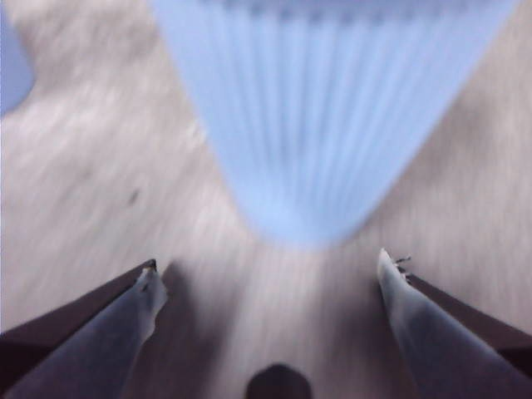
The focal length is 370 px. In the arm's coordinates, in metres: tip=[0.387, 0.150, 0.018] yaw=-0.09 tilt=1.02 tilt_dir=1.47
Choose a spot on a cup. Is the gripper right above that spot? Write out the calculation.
Cup: at (332, 107)
Going straight down, the gripper lands at: (272, 270)
Gap right in the picture: about 0.008 m
Gap up in the picture: about -0.006 m (as if seen from straight overhead; perspective puts the point's pixel above the landing spot)
Picture right, in the arm's axes = (cos(yaw), sin(yaw)) = (cos(-0.09), sin(-0.09)) = (0.996, -0.090)
Picture up, in the arm's axes = (-sin(yaw), cos(yaw)) = (0.090, 0.996)
Move = gap right * picture right + gap up * picture up = 0.008 * (0.996, -0.090) + (-0.006) * (0.090, 0.996) = (0.007, -0.007) m
Goal = tip + move = (0.387, 0.150) + (0.007, -0.007) = (0.394, 0.143) m
Length of the move = sqrt(0.007^2 + (-0.007)^2) = 0.010 m
Lined up (within 0.02 m)? 0.010 < 0.02, so yes
